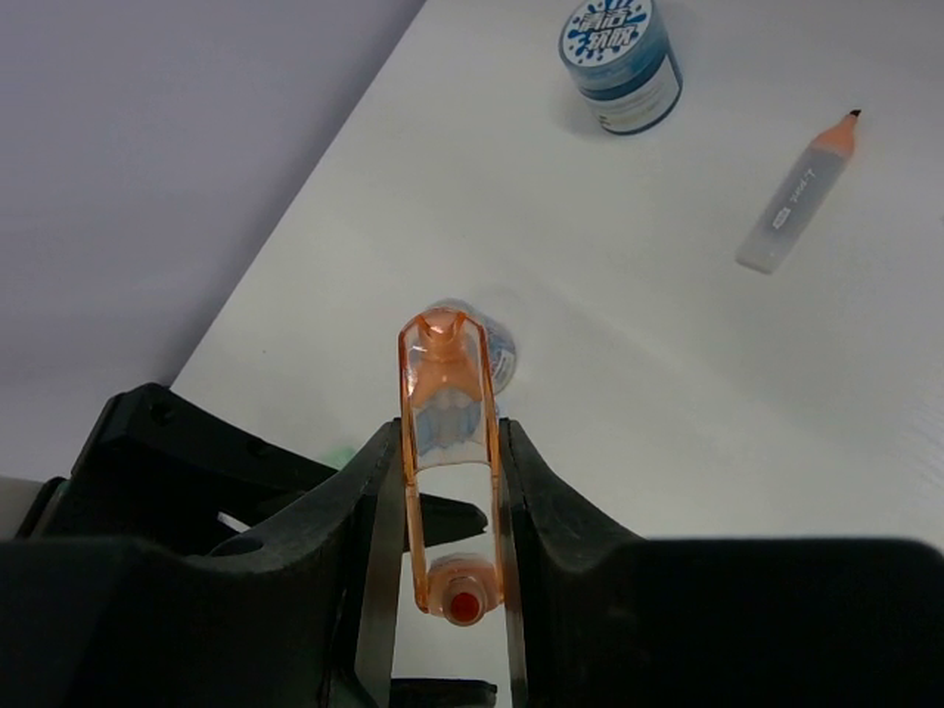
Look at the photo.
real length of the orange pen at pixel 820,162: 103 mm
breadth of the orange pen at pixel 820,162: 23 mm
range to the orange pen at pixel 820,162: 323 mm
